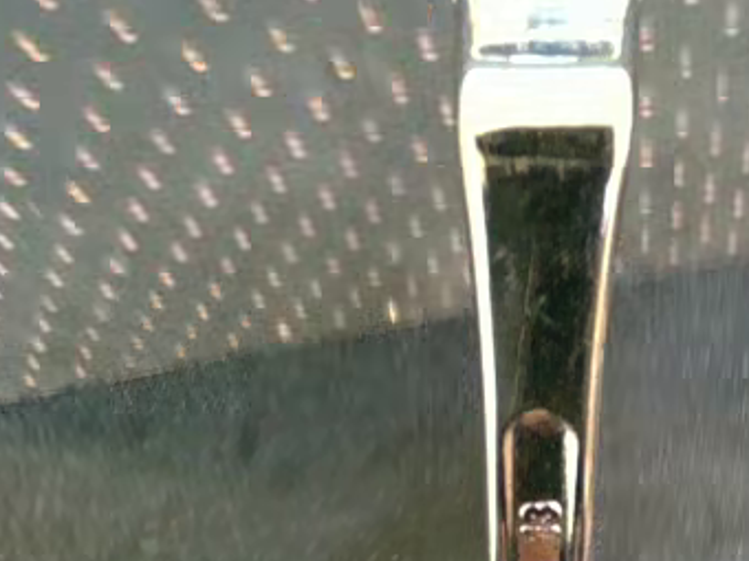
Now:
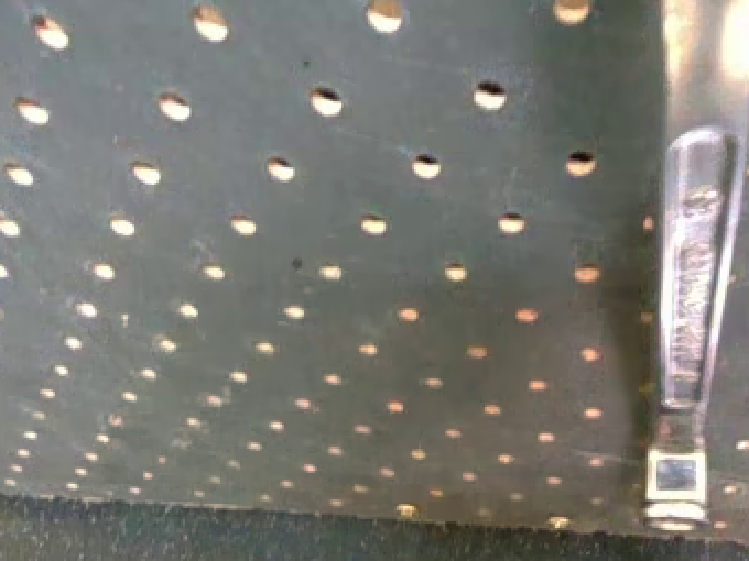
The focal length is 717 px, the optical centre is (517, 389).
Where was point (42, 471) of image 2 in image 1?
[4, 374]
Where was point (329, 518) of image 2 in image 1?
[234, 359]
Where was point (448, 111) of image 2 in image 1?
[196, 22]
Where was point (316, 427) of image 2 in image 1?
[196, 275]
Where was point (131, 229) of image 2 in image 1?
[26, 141]
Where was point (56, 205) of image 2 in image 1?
out of view
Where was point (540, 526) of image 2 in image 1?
[386, 327]
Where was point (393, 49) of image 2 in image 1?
out of view
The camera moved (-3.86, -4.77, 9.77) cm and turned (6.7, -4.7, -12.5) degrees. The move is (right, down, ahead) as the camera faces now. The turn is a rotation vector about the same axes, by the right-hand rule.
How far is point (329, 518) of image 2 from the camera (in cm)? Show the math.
Same point in image 1: (234, 359)
Lens distortion: small
Corrected for the turn = (234, 359) rotated by (-6.7, 4.7, 12.5) degrees = (304, 389)
Disparity in y = 389 - 518 = -129 px
Pixels from centre = 389 - 389 = 0 px
Depth = (focal length * move down - pixels from centre * move ahead) / disparity = (717 * (-4.77) - 0 * 9.77) / (-129) = (-3420.09 - 0) / (-129) = -3420.09 / (-129) = 26.5 cm
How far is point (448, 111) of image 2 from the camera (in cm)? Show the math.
Same point in image 1: (196, 22)
Lens distortion: small
Corrected for the turn = (196, 22) rotated by (-6.7, 4.7, 12.5) degrees = (349, 81)
Disparity in x = 349 - 448 = -99 px
Pixels from centre = 349 - 517 = -168 px
Depth = (focal length * move right - pixels from centre * move ahead) / disparity = (717 * (-3.86) - (-168) * 9.77) / (-99) = (-2767.62 - (-1641.36)) / (-99) = -1126.26 / (-99) = 11.4 cm
